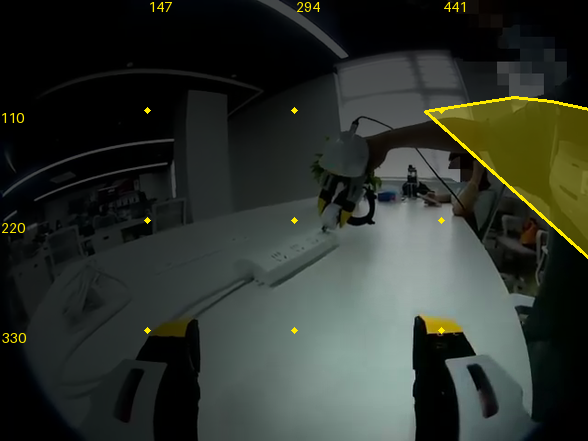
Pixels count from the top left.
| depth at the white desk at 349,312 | 0.20 metres. |
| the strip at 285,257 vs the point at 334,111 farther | The point at 334,111. |
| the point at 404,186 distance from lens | 1.24 metres. |
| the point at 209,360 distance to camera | 0.13 metres. |
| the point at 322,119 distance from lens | 2.35 metres. |
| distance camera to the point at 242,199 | 3.52 metres. |
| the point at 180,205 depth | 1.80 metres. |
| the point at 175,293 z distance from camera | 0.24 metres. |
